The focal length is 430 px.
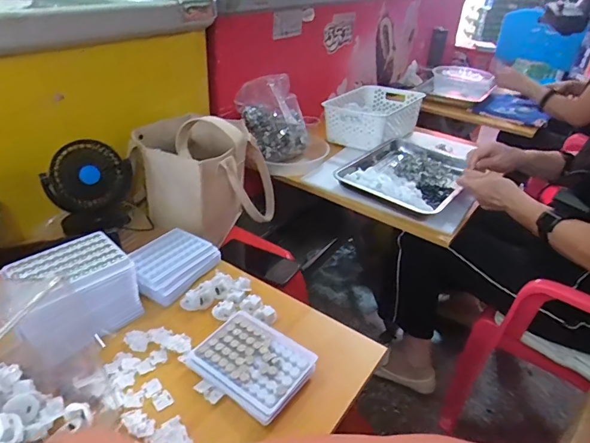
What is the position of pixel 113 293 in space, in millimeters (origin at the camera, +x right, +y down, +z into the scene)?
(-229, 90, 544)

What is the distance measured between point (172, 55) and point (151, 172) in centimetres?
31.9

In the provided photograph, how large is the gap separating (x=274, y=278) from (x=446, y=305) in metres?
0.76

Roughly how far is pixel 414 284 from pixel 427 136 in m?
0.46

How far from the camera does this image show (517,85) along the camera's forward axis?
1.68 meters

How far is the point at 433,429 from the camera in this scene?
104.4cm

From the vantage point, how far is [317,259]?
4.833ft

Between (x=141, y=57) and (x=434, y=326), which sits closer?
(x=141, y=57)

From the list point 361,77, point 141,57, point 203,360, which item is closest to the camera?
point 203,360

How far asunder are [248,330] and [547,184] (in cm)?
91.5

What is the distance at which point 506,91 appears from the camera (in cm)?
179.0

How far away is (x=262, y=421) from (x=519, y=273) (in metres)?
0.75

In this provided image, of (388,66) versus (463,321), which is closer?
(463,321)

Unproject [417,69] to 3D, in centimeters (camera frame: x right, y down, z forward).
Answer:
(53.0, -65.6, 185.3)

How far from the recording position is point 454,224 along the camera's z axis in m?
0.95

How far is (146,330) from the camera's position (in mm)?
588

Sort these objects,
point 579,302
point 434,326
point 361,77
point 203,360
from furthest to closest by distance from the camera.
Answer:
1. point 361,77
2. point 434,326
3. point 579,302
4. point 203,360

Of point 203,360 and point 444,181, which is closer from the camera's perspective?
point 203,360

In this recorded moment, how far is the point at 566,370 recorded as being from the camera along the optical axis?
0.85m

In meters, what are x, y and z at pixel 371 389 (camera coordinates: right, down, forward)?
(0.208, 0.453, 1.162)

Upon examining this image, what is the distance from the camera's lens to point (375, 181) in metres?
0.96

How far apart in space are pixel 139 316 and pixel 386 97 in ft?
3.63

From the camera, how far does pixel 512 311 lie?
87.7cm
